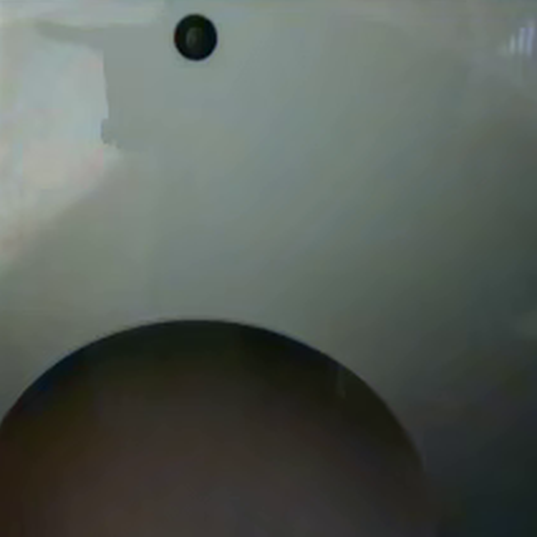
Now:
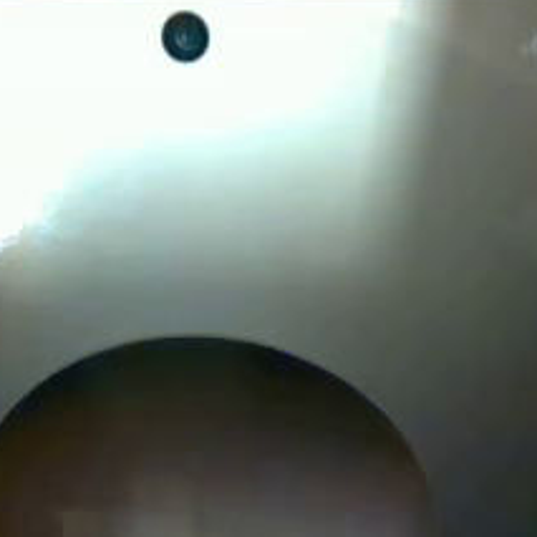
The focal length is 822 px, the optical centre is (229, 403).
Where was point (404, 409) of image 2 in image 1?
moved
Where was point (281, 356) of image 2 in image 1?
moved
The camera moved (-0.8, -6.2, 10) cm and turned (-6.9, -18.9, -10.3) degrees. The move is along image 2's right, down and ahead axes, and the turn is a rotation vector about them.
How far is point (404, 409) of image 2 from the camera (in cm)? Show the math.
In image 1: it moved, so can't triangulate
Depth ≈ 7.6 cm
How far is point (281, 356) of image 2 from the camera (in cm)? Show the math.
In image 1: it moved, so can't triangulate
Depth ≈ 7.4 cm
